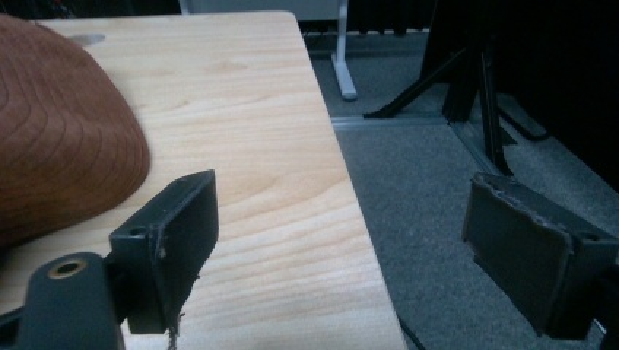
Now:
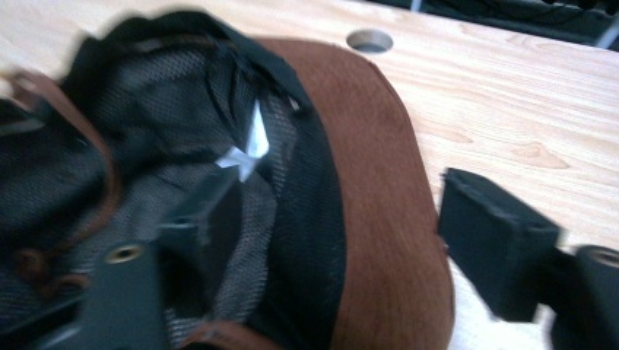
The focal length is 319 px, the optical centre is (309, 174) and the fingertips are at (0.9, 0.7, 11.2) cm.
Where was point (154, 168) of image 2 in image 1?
out of view
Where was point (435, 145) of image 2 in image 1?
[141, 82]
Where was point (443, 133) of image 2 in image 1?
[148, 74]
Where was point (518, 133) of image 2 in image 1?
[211, 59]
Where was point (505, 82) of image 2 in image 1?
[202, 38]
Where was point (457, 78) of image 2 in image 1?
[163, 43]
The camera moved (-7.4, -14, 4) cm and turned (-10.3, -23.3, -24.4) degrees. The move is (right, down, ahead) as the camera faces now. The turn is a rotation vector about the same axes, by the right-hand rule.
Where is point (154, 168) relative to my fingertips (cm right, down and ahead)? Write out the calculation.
Same point in image 1: out of view, so can't triangulate
Depth by eye ≈ 22.0 cm
Right of the camera = (x − centre x) × depth / focal length = (154 − 309) × 22.0 / 319 = -10.7 cm
Down from the camera = (y − centre y) × depth / focal length = (168 − 174) × 22.0 / 319 = -0.4 cm
Offset = (right, down, depth) − fingertips = (-10.7, -0.4, 22.0) − (0.9, 0.7, 11.2) = (-11.6, -1.1, 10.8) cm
Would closing now pinch that exact spot? no
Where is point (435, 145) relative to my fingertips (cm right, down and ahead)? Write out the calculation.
Same point in image 1: (141, 82)
Lens distortion: small
Corrected for the turn = (141, 82) rotated by (10.3, 23.3, 24.4) degrees = (336, -6)
Disparity in y = -6 − 145 = -151 px
Pixels from centre = -6 − 174 = -180 px
Depth = (focal length × move down − pixels from centre × move ahead) / disparity = (319 × (-14) − (-180) × 4) / (-151) = (-4466 − (-720)) / (-151) = -3746 / (-151) = 24.8 cm
Right of the camera = (x − centre x) × depth / focal length = (435 − 309) × 24.8 / 319 = 9.8 cm
Down from the camera = (y − centre y) × depth / focal length = (145 − 174) × 24.8 / 319 = -2.3 cm
Offset = (right, down, depth) − fingertips = (9.8, -2.3, 24.8) − (0.9, 0.7, 11.2) = (8.9, -3.0, 13.6) cm
Would closing now pinch that exact spot? no
